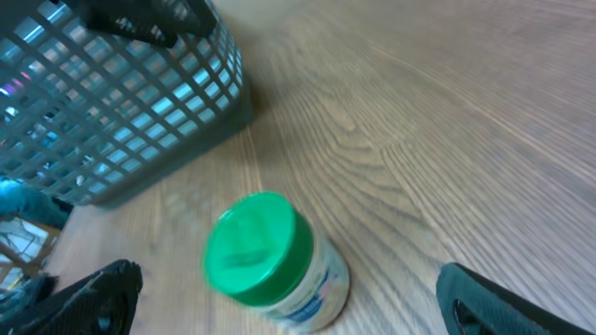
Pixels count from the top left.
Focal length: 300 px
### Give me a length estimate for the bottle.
approx. 10 cm

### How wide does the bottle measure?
approx. 6 cm

